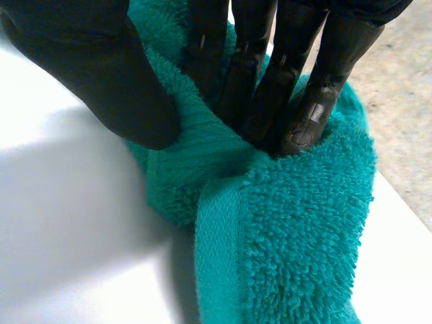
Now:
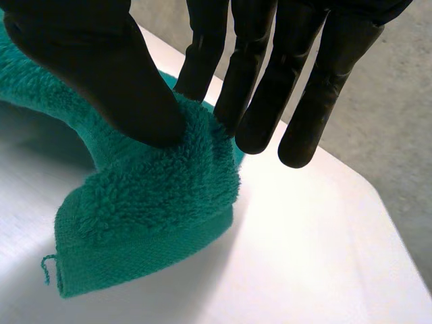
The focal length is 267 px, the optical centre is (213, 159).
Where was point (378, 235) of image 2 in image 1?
out of view
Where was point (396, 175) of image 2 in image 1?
out of view
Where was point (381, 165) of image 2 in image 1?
out of view
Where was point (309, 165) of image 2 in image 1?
[430, 261]
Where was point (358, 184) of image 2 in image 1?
out of view
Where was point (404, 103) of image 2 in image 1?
out of view
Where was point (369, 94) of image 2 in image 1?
out of view
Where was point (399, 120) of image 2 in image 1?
out of view
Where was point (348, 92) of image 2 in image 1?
out of view
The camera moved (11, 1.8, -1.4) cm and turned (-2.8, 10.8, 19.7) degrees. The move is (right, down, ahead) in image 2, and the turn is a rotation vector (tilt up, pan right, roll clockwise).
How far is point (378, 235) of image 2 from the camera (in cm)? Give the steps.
In image 1: out of view, so can't triangulate
Estimated depth ≈ 41.2 cm
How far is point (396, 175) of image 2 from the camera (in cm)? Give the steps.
In image 1: out of view, so can't triangulate
Estimated depth ≈ 62.3 cm
